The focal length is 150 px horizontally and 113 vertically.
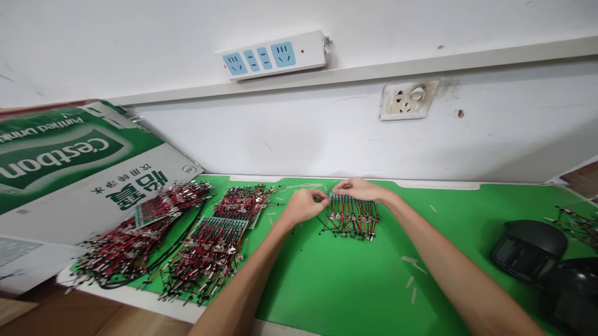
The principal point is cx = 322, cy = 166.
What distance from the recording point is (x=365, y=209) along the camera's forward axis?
346 millimetres

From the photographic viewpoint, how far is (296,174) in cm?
50.3

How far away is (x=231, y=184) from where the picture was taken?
1.605 feet

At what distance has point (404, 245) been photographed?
0.28 metres

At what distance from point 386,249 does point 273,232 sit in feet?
0.71

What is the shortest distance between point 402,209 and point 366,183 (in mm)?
92

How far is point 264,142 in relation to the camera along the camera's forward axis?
0.42 metres

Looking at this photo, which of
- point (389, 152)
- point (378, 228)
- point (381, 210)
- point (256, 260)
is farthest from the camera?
point (389, 152)

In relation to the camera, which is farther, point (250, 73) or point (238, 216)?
point (238, 216)

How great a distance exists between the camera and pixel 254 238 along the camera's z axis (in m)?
0.33

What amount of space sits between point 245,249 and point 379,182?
1.271ft

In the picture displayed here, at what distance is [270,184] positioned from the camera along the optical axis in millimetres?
474

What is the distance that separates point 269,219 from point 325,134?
31.6 cm

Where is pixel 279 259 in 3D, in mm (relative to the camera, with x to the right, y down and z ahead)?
(-84, 243, 291)

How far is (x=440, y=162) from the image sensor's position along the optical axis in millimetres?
386

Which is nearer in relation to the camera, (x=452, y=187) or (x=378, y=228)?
(x=378, y=228)

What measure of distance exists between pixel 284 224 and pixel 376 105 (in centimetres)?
35.4

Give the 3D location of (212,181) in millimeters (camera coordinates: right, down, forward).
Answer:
(-388, 67, 522)

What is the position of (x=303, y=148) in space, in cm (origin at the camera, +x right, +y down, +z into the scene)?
(-5.5, -6.9, 42.1)

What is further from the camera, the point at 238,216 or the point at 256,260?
the point at 238,216

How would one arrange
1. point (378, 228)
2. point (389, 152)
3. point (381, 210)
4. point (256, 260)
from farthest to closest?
point (389, 152) → point (381, 210) → point (378, 228) → point (256, 260)

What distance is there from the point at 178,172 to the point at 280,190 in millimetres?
382

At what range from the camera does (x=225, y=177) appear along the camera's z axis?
21.08 inches
